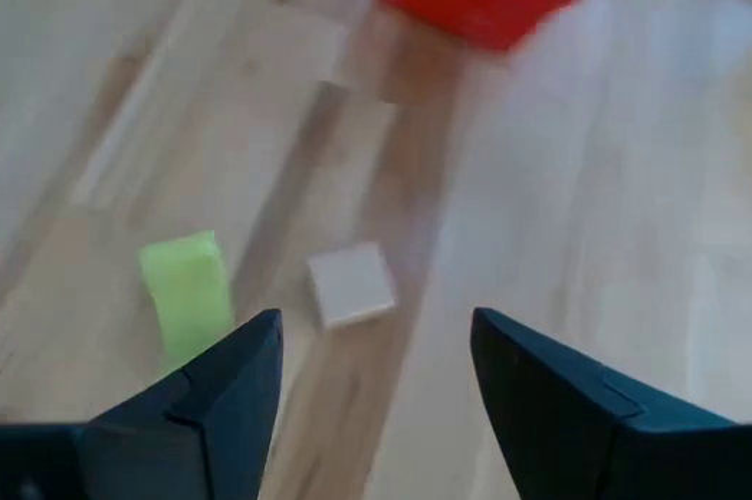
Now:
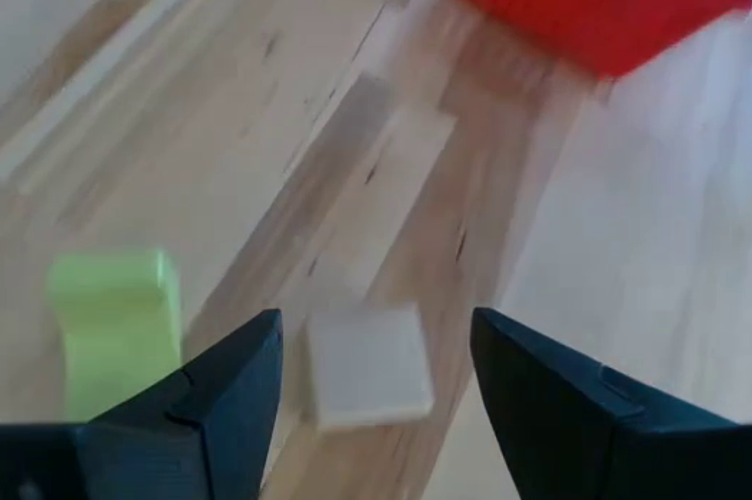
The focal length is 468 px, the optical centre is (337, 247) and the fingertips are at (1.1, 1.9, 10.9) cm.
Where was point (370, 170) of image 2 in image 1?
[335, 154]
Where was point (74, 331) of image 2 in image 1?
[161, 292]
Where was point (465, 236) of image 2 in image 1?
[411, 192]
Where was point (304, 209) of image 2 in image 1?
[293, 190]
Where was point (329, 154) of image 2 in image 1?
[305, 148]
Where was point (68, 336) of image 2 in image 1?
[158, 297]
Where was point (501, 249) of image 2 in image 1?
[437, 198]
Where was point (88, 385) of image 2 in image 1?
[175, 329]
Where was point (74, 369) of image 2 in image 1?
[163, 319]
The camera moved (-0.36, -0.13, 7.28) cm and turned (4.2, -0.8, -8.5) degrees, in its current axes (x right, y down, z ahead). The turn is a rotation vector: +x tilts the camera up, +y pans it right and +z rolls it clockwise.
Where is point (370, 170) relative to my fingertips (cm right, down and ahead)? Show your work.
Same point in image 1: (335, 154)
Lens distortion: small
With the camera's turn undone = (335, 154) rotated by (-4.2, 0.8, 8.5) degrees = (353, 190)
Parallax in y = 190 - 170 = 20 px
Pixels from centre = 190 - 247 = -57 px
Depth = (focal length × move down - pixels from centre × move ahead) / parallax = (468 × (-0.13) - (-57) × 7.28) / 20 = (-60.84 - (-414.96)) / 20 = 354.12 / 20 = 17.7 cm
Right of the camera = (x - centre x) × depth / focal length = (370 - 337) × 17.7 / 468 = 1.2 cm
Down from the camera = (y - centre y) × depth / focal length = (170 - 247) × 17.7 / 468 = -2.9 cm
Offset = (right, down, depth) - fingertips = (1.2, -2.9, 17.7) - (1.1, 1.9, 10.9) = (0.1, -4.8, 6.8) cm
Between the fingers? no
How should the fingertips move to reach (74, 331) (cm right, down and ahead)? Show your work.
Same point in image 1: (161, 292)
Lens distortion: small
With the camera's turn undone = (161, 292) rotated by (-4.2, 0.8, 8.5) degrees = (160, 300)
Parallax in x = 160 - 74 = 86 px
Pixels from centre = 160 - 337 = -177 px
Depth = (focal length × move right - pixels from centre × move ahead) / parallax = (468 × (-0.36) - (-177) × 7.28) / 86 = (-168.48 - (-1288.56)) / 86 = 1120.08 / 86 = 13.0 cm
Right of the camera = (x - centre x) × depth / focal length = (74 - 337) × 13.0 / 468 = -7.3 cm
Down from the camera = (y - centre y) × depth / focal length = (331 - 247) × 13.0 / 468 = 2.3 cm
Offset = (right, down, depth) - fingertips = (-7.3, 2.3, 13.0) - (1.1, 1.9, 10.9) = (-8.4, 0.4, 2.1) cm
Between the fingers? no
